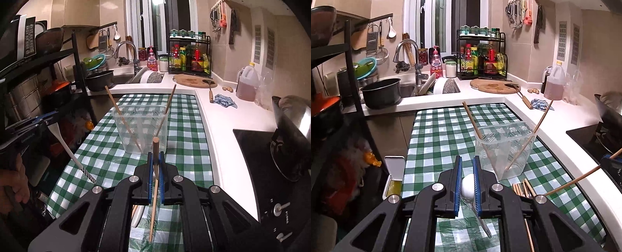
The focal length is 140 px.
Query: From the viewpoint of this shot, is the cutting board at column 495, row 85 under 2000 mm away? Yes or no?
Result: Yes.
Query: From the viewpoint of this shot, is the white spoon at column 468, row 187 under 240 mm away? Yes or no?
Result: Yes.
Query: From the viewpoint of this shot, is the stove at column 584, row 137 under 1000 mm away? Yes or no?
Result: Yes.
Query: From the viewpoint of this shot, is the green checked cloth at column 440, row 140 under 1000 mm away? Yes or no?
Result: Yes.
